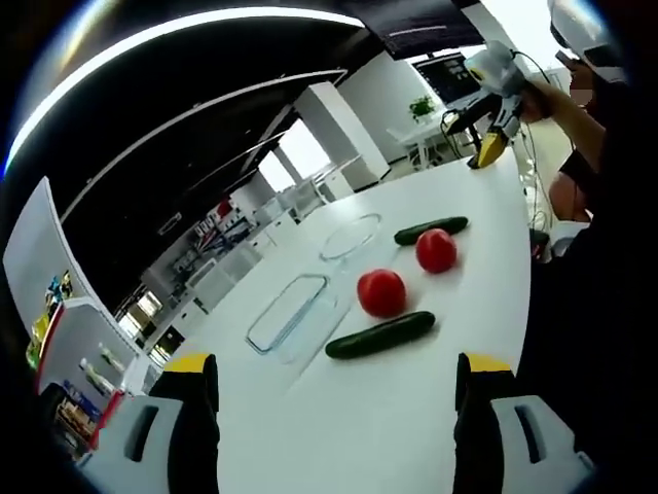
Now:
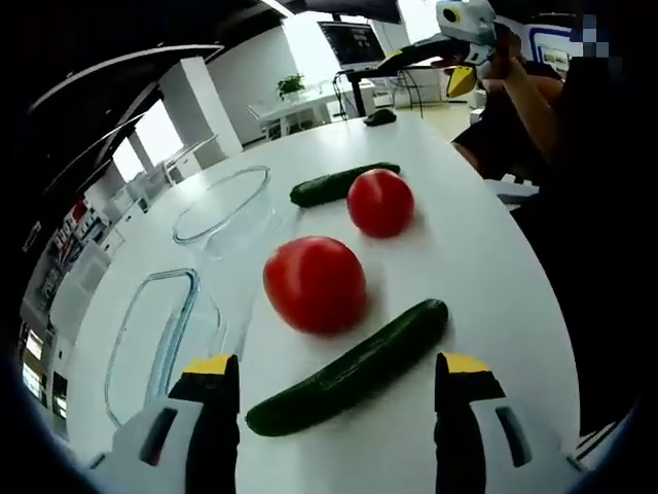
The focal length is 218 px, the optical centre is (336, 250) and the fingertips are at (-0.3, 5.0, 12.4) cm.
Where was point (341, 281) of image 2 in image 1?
[388, 293]
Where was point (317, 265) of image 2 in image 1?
[380, 285]
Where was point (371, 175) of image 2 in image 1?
[428, 235]
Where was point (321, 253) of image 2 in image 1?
[383, 279]
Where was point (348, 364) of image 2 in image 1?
[370, 331]
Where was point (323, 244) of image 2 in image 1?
[385, 274]
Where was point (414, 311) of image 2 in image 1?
[414, 314]
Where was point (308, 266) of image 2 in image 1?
[375, 284]
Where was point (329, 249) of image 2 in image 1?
[388, 277]
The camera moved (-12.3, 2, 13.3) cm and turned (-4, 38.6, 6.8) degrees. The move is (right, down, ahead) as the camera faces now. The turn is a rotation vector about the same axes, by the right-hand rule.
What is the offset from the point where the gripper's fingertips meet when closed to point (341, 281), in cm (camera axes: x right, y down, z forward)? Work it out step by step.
In image 1: (388, 293)
Lens distortion: small
Corrected for the turn = (388, 293) rotated by (4, -38.6, -6.8) degrees = (238, 282)
Parallax in x = 238 - 341 = -103 px
Pixels from centre = 238 - 336 = -98 px
Depth = (focal length * move right - pixels from centre * move ahead) / parallax = (218 * (-12.3) - (-98) * 13.3) / (-103) = (-2681.4 - (-1303.4)) / (-103) = -1378 / (-103) = 13.4 cm
Right of the camera = (x - centre x) * depth / focal length = (341 - 336) * 13.4 / 218 = 0.3 cm
Down from the camera = (y - centre y) * depth / focal length = (281 - 250) * 13.4 / 218 = 1.9 cm
Offset = (right, down, depth) - fingertips = (0.3, 1.9, 13.4) - (-0.3, 5.0, 12.4) = (0.6, -3.1, 1.0) cm
Between the fingers? no
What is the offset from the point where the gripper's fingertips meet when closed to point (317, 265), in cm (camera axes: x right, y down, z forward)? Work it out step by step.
In image 1: (380, 285)
Lens distortion: small
Corrected for the turn = (380, 285) rotated by (4, -38.6, -6.8) degrees = (228, 275)
Parallax in x = 228 - 317 = -89 px
Pixels from centre = 228 - 336 = -108 px
Depth = (focal length * move right - pixels from centre * move ahead) / parallax = (218 * (-12.3) - (-108) * 13.3) / (-89) = (-2681.4 - (-1436.4)) / (-89) = -1245 / (-89) = 14.0 cm
Right of the camera = (x - centre x) * depth / focal length = (317 - 336) * 14.0 / 218 = -1.2 cm
Down from the camera = (y - centre y) * depth / focal length = (265 - 250) * 14.0 / 218 = 1.0 cm
Offset = (right, down, depth) - fingertips = (-1.2, 1.0, 14.0) - (-0.3, 5.0, 12.4) = (-0.9, -4.0, 1.6) cm
Between the fingers? no
